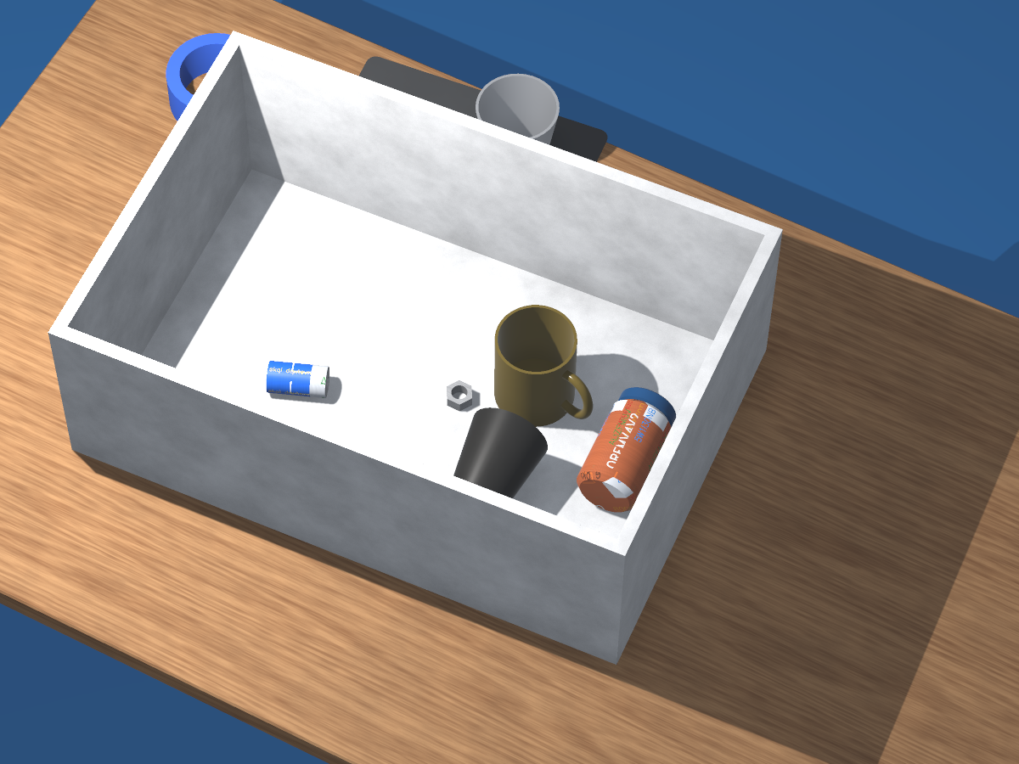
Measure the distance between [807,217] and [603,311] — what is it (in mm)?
1274

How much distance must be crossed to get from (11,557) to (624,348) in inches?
26.09

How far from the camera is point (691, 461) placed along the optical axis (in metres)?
3.24

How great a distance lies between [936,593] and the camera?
3.29 meters

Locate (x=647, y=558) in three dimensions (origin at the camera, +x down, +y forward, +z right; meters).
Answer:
(0.170, 3.194, 0.133)

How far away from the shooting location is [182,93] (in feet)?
11.65

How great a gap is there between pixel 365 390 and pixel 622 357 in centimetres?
26.8

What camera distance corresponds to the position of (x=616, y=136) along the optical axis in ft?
15.61

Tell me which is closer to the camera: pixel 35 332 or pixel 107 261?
pixel 107 261

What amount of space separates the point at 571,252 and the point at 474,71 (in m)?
1.43

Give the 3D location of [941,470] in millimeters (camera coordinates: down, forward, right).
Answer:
(90, 3367, 438)

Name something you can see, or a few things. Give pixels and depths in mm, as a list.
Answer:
- jar (626, 449): 3299 mm
- nut (457, 389): 3403 mm

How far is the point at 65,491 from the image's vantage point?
334.6 cm

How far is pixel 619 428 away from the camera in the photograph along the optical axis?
331.3 cm

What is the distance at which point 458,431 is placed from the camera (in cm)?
338.4

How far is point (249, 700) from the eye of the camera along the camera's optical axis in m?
3.22

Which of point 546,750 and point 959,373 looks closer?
point 546,750

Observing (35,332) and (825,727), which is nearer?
(825,727)
